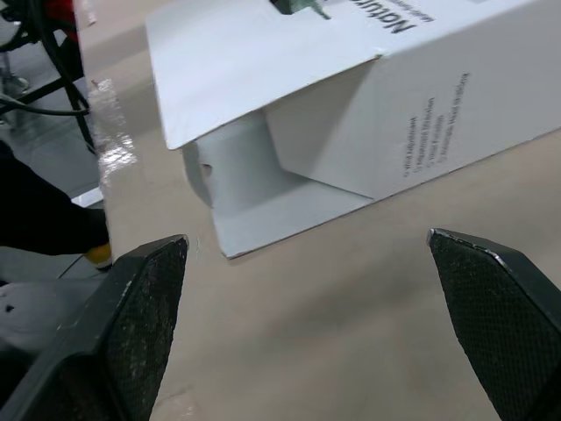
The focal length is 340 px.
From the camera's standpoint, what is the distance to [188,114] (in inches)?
5.09

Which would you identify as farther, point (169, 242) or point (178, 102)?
point (178, 102)

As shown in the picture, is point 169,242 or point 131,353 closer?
point 131,353

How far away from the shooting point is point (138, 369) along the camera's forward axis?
0.065m

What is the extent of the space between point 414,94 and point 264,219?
4.03 inches

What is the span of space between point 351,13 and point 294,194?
97mm

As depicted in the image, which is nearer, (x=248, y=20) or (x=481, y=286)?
(x=481, y=286)

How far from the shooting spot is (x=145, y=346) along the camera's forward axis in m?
0.069

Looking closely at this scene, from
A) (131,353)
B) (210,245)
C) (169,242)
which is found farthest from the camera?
(210,245)

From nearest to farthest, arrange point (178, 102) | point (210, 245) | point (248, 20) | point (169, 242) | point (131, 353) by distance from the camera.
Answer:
point (131, 353) < point (169, 242) < point (178, 102) < point (248, 20) < point (210, 245)

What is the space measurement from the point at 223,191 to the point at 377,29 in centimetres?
12.9

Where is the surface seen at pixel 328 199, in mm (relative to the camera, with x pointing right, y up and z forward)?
(26, 6, 195)

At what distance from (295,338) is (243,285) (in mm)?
41

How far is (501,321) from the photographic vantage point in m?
0.069

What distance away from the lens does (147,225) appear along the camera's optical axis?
21.9cm

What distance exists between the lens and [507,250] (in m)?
0.073

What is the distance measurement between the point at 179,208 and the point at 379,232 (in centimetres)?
12.5

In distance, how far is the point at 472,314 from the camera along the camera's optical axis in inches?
3.15

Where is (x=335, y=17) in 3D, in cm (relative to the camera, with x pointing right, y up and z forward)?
(2.2, 8.1, 14.4)

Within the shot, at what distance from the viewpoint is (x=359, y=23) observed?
0.136 m

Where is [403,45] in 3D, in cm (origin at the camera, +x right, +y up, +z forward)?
(4.3, 5.9, 12.2)

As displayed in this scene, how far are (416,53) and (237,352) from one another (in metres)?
0.141

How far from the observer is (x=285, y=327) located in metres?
0.156
